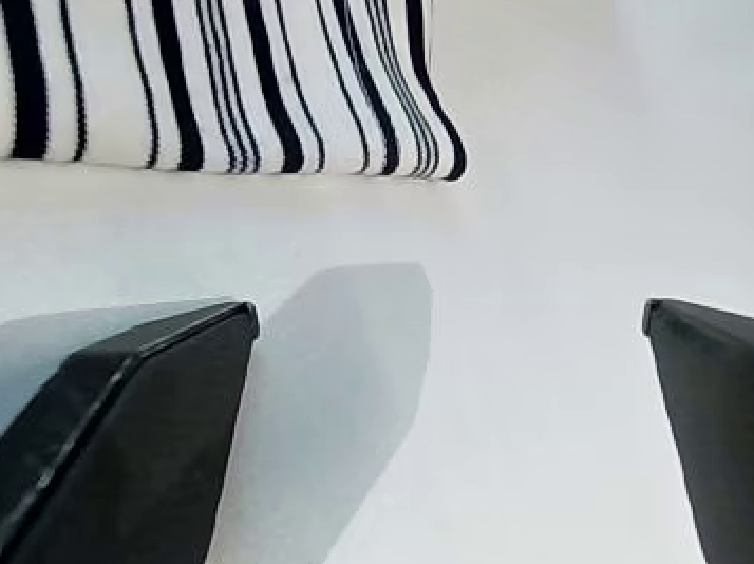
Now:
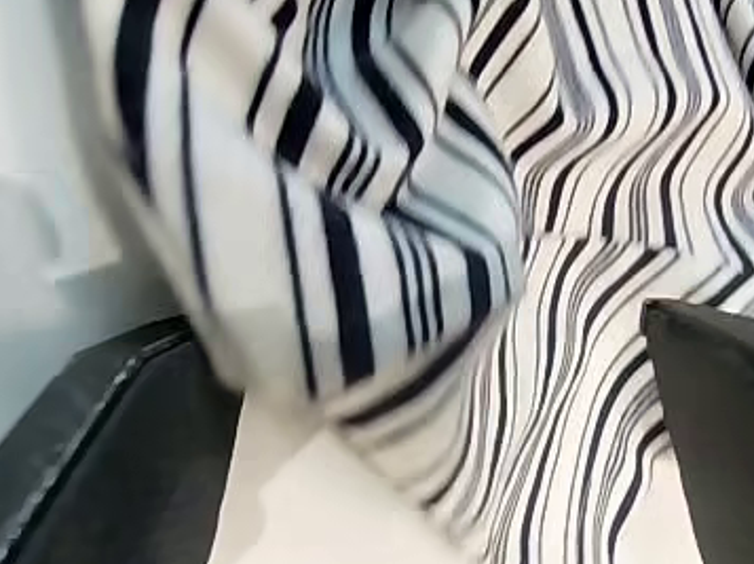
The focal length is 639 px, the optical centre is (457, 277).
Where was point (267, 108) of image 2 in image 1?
out of view
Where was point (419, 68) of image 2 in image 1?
out of view
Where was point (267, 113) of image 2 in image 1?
out of view
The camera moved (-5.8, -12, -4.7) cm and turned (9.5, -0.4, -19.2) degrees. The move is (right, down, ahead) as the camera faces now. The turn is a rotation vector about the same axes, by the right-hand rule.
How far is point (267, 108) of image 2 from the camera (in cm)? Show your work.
Same point in image 1: out of view, so can't triangulate
Depth ≈ 8.1 cm
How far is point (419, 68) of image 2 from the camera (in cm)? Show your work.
Same point in image 1: out of view, so can't triangulate
Depth ≈ 9.8 cm
